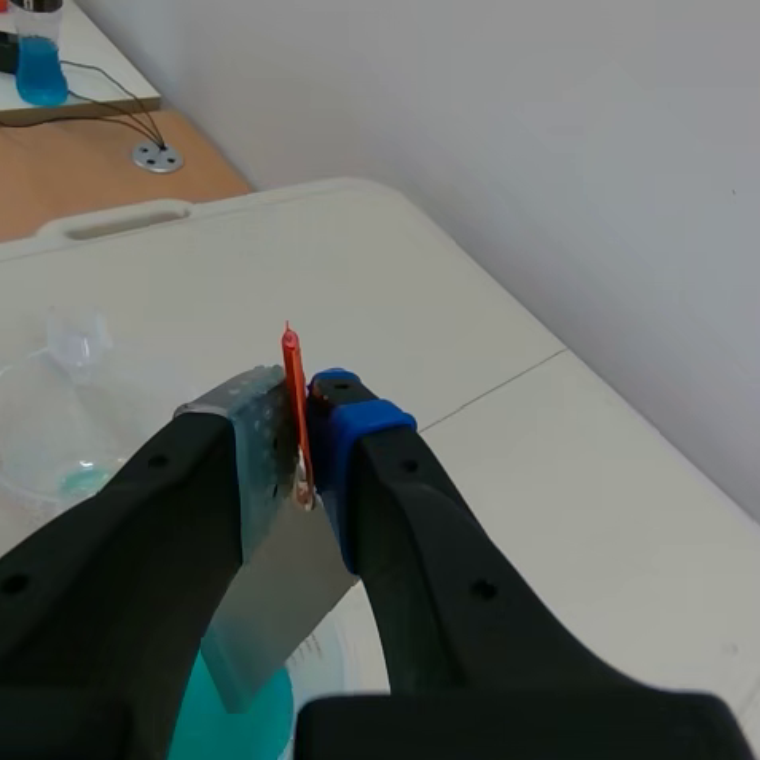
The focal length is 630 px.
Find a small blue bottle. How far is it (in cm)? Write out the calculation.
Position in the image: (37, 75)
Edge pixels: (19, 54), (58, 51)
Span in the image = √((58 − 19)² + (54 − 51)²) = 39 px
True span ≈ 5.3 cm
Distance from the camera = focal length × true span / span in the image = 630 × 5.3 / 39 = 85.6 cm
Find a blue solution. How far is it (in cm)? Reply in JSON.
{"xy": [252, 741], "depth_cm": 26.7}
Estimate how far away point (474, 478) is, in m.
0.432
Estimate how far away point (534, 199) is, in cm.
60.9
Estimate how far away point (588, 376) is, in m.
0.536
